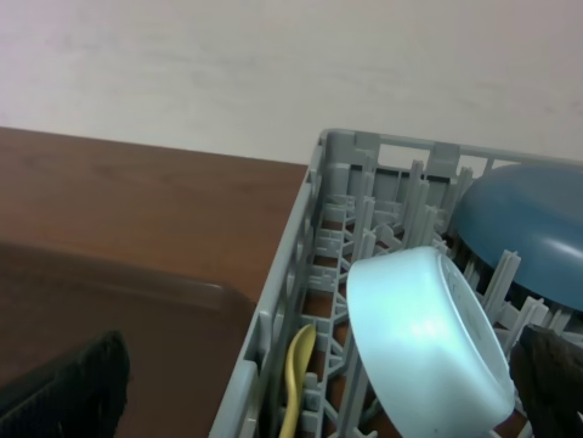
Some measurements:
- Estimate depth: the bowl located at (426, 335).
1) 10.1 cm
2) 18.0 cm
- 2) 18.0 cm
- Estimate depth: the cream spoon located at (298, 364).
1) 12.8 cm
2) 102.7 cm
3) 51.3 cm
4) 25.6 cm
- 4) 25.6 cm
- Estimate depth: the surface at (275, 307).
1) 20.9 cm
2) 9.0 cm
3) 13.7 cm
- 1) 20.9 cm
